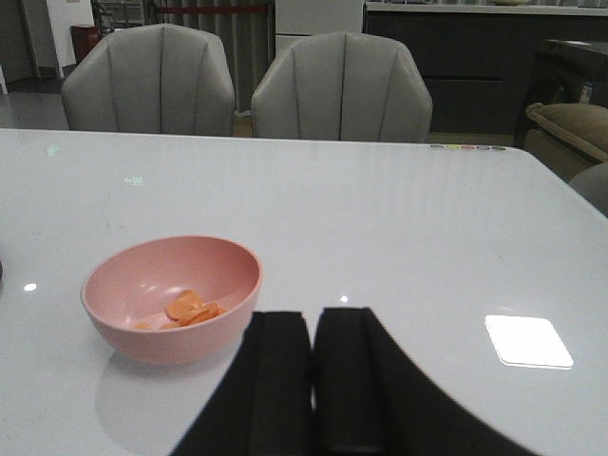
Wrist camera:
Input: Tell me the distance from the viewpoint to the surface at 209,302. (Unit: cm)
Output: 42.0
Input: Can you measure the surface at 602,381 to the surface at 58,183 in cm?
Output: 69.2
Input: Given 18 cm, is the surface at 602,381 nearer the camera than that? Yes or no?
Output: no
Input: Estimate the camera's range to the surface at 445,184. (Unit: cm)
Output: 71.4
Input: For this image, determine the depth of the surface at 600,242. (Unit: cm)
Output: 55.9
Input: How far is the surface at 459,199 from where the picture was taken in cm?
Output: 66.6
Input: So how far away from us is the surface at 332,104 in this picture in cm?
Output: 131.4
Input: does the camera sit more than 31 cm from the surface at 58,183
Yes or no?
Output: yes
